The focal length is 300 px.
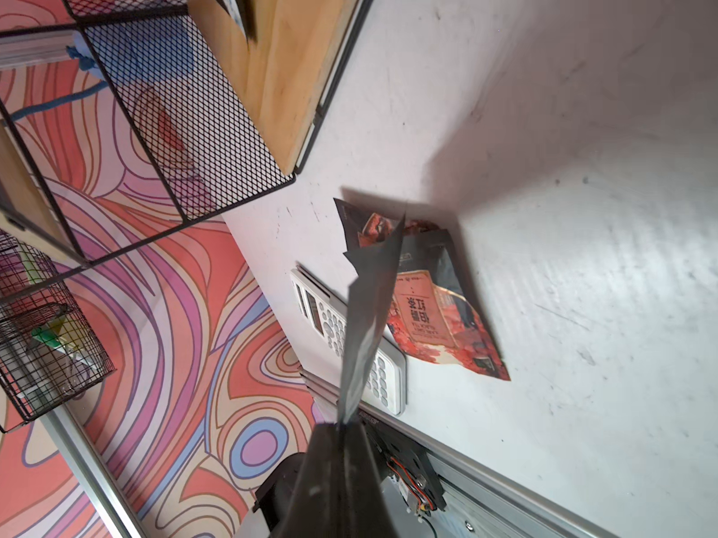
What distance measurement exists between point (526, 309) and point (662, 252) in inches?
2.03

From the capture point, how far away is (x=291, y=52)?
0.162 meters

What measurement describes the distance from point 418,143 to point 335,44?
0.057 metres

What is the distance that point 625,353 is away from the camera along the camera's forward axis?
113 millimetres

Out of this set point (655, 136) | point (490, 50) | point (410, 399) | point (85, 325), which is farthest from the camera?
point (85, 325)

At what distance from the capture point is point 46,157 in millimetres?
516

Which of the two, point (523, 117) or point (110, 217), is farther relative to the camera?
point (110, 217)

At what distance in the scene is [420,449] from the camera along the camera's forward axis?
0.964 ft

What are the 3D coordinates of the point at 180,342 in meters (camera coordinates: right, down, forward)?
(-0.352, 0.134, 0.577)

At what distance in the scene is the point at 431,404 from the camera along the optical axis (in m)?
0.247

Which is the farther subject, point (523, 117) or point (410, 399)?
point (410, 399)

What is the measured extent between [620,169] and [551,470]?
0.155 meters

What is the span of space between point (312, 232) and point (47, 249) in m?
0.179

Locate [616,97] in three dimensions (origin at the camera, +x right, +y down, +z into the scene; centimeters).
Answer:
(7.0, -4.4, 8.5)

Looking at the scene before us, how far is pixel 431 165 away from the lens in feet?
0.468

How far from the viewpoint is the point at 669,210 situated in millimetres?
87

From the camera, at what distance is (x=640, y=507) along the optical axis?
0.448 ft

